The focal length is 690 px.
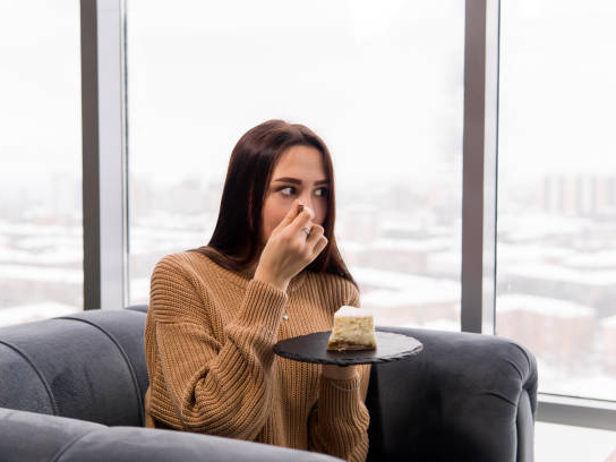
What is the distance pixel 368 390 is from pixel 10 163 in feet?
6.03

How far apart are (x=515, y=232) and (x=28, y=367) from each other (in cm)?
137

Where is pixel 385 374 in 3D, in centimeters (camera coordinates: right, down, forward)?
(20, 36, 172)

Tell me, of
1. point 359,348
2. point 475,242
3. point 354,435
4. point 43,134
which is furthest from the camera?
point 43,134

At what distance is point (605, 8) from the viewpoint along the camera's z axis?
1900 mm

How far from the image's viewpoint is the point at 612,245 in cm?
191

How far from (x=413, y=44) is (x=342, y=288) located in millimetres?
869

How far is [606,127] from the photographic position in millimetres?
1907

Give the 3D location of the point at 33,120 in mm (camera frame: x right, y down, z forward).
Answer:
(-1086, -437, 2737)

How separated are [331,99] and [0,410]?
1482 mm

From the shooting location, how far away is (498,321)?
209 cm

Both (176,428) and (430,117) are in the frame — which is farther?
(430,117)

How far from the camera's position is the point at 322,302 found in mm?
1628

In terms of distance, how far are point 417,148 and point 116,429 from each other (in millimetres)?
1426

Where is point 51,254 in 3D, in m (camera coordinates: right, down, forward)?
(-1.00, 0.09, 2.71)

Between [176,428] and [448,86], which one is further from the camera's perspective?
[448,86]

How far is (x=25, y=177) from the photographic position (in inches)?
108

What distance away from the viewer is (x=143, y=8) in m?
2.50

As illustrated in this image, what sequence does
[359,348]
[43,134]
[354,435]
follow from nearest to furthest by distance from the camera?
[359,348], [354,435], [43,134]

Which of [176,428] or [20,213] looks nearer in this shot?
[176,428]

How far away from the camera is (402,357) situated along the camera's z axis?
3.80 ft

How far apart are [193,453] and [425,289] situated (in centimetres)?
142

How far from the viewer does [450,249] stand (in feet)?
6.90
